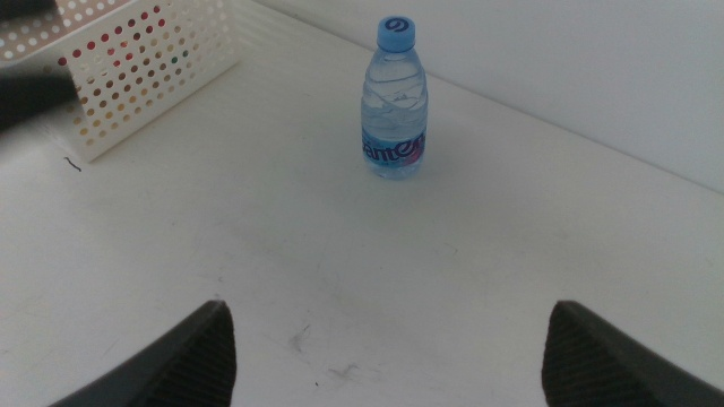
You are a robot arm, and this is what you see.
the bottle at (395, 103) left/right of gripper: Right.
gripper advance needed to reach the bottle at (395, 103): 36.4 cm.
